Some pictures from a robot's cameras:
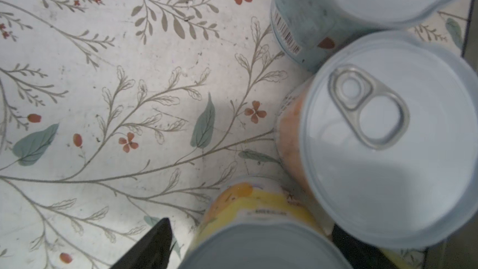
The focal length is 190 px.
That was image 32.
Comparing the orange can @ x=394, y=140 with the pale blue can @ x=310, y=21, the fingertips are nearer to the orange can.
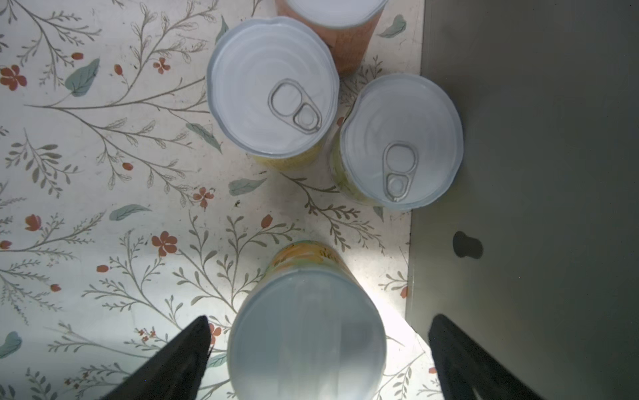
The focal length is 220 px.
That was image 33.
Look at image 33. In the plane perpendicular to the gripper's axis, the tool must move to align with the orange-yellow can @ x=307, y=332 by 5 millimetres left and 9 millimetres down.
